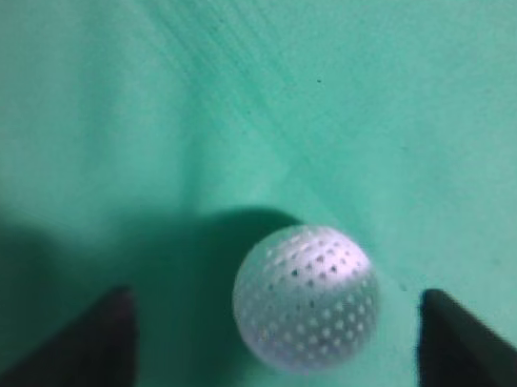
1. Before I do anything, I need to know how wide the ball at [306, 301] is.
About 4.1 centimetres across.
